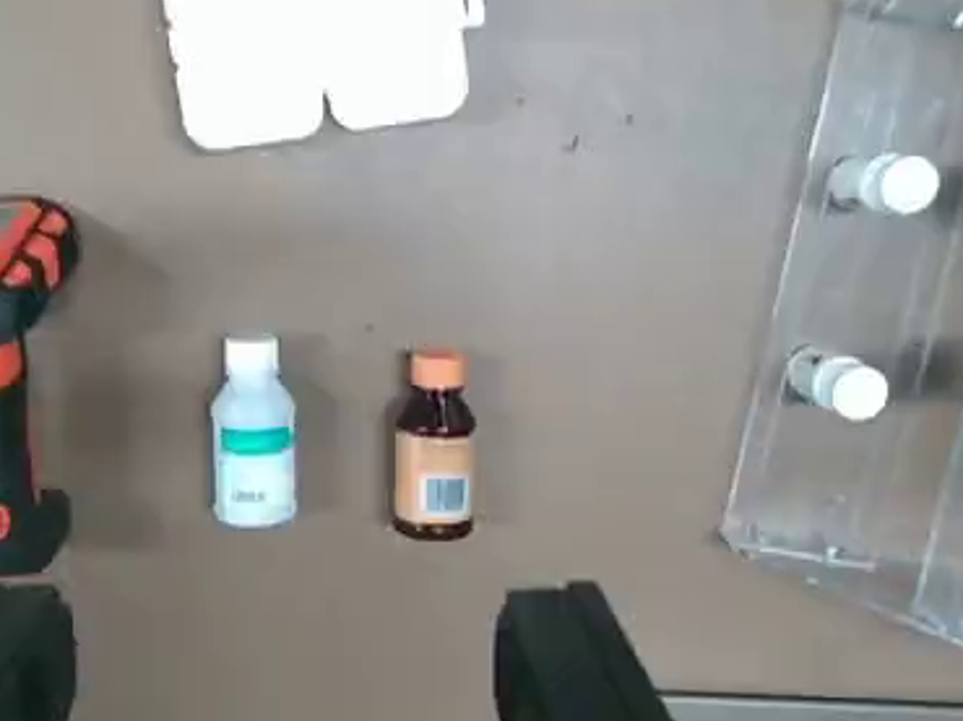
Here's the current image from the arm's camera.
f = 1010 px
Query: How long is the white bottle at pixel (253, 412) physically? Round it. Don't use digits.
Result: ten centimetres
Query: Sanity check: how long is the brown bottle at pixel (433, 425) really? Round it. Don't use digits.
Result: ten centimetres
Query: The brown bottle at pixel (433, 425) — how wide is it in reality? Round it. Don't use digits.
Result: four centimetres
